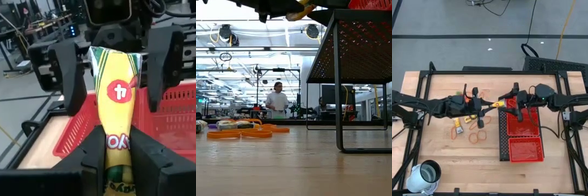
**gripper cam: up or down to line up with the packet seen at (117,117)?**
Up.

